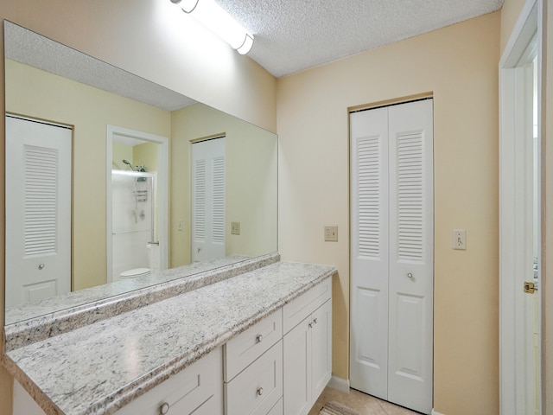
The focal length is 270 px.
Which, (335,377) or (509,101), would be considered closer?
(509,101)

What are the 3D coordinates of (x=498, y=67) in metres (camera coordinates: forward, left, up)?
(1.49, -1.24, 0.78)

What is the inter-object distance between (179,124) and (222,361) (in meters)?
1.19

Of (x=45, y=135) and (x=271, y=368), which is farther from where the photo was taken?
(x=271, y=368)

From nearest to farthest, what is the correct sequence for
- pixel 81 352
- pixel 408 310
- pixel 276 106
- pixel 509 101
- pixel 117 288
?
pixel 81 352 < pixel 117 288 < pixel 509 101 < pixel 408 310 < pixel 276 106

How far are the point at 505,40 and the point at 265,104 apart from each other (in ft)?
4.88

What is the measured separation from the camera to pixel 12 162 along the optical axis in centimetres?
89

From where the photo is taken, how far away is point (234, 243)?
1.87 metres

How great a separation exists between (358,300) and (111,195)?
67.1 inches

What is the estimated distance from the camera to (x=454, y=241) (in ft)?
5.22

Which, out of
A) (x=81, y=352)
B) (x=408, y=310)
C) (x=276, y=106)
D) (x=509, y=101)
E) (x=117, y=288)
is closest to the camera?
(x=81, y=352)

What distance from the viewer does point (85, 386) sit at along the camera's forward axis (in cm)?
68

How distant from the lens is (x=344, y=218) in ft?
6.44

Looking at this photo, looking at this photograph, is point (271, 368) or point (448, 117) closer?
point (271, 368)

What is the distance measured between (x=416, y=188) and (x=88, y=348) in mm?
1855

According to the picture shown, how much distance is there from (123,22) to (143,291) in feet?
3.97

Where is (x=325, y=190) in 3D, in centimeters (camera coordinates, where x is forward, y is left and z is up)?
(204, -37, 13)

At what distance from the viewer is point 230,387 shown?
1.01 m

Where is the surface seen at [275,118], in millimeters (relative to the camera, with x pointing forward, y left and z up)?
(2262, 11, 754)

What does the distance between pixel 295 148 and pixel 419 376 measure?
182 centimetres

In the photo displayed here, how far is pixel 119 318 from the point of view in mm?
1095

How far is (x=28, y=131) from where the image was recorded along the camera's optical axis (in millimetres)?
941

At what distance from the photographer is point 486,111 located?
1.51 meters
